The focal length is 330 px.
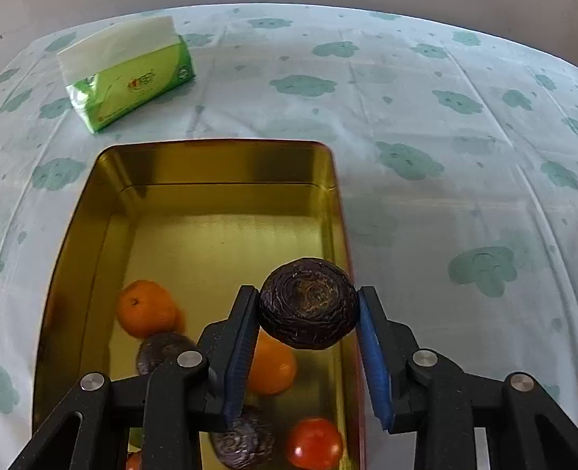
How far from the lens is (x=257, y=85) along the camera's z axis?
0.341 m

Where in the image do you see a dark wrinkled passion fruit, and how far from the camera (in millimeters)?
(309, 303), 109 millimeters

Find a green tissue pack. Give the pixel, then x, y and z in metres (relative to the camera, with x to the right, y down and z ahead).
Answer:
(129, 81), at (-0.165, -0.152, 0.285)

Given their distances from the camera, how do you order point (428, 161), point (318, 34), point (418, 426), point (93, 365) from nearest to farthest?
point (418, 426) < point (93, 365) < point (428, 161) < point (318, 34)

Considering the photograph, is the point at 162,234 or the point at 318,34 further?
the point at 318,34

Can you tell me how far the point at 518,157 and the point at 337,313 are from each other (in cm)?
32.3

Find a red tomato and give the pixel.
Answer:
(314, 445)

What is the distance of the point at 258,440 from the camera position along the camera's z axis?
0.476ft

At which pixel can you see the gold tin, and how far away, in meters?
(213, 162), 0.241 meters

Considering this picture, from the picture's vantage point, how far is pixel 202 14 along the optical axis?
44.7cm

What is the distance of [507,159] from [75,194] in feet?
1.427

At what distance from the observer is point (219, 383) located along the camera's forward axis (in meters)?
0.072

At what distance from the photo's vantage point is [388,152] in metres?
0.292

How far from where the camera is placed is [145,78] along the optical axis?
11.61 inches

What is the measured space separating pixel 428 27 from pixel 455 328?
0.512 m

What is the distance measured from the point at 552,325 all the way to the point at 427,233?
13.9 cm

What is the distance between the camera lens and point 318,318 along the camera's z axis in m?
0.106

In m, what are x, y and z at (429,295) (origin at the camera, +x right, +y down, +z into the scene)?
(0.099, 0.045, 0.221)

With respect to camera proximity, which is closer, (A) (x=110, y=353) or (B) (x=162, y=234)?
(A) (x=110, y=353)

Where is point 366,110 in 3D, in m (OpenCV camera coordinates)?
(0.079, -0.128, 0.322)

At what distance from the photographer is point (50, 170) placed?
274 millimetres
